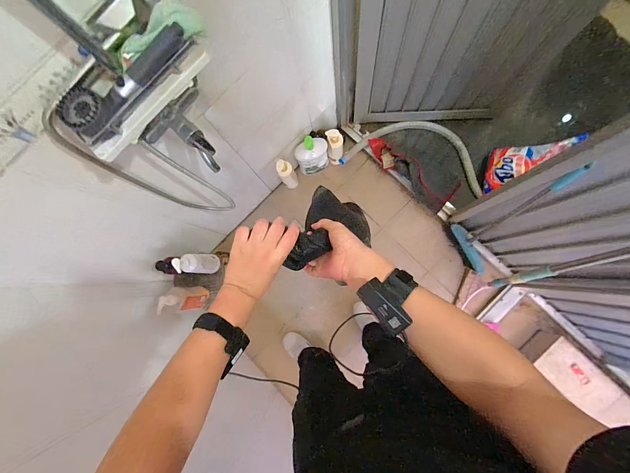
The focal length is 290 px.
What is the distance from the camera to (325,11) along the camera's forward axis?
851 millimetres

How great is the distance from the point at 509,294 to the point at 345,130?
1101 mm

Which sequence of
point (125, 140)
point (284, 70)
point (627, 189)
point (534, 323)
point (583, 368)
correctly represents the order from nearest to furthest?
point (125, 140) < point (627, 189) < point (284, 70) < point (583, 368) < point (534, 323)

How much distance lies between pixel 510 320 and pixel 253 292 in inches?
54.96

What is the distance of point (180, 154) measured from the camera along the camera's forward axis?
33.02 inches

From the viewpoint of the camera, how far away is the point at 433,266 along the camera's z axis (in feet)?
4.60

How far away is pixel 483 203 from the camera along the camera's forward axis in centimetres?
106.5

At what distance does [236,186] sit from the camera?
120.2 cm

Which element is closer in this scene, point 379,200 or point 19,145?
point 19,145

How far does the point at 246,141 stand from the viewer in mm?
1048

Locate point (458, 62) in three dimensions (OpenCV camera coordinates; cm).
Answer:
(55.8, -67.6, 113.5)

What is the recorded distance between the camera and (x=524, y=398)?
300 mm

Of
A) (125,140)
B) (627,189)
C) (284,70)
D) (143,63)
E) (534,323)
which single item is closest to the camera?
(143,63)

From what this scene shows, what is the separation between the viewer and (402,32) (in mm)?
972

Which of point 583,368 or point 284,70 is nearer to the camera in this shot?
point 284,70

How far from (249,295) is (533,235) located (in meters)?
1.08

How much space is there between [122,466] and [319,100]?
127.1 centimetres

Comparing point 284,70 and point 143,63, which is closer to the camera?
point 143,63

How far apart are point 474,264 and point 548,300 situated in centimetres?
38.7

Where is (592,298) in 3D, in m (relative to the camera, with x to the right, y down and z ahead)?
(1.157, 0.259, 1.215)

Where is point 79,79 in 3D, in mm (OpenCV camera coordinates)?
(-400, -265, 497)

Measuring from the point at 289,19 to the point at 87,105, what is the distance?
58.0 centimetres

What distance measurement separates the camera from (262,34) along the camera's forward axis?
0.77 meters
